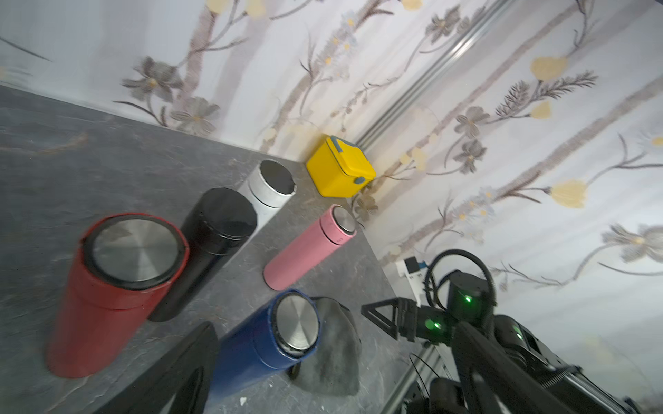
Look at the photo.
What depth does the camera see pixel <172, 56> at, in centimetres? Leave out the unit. 45.6
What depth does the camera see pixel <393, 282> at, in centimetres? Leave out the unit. 91.0
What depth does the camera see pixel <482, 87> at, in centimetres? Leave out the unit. 75.0
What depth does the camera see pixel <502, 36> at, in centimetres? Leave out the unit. 72.4
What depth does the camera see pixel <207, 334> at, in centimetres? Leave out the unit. 8.5
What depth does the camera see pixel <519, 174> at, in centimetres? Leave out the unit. 69.1
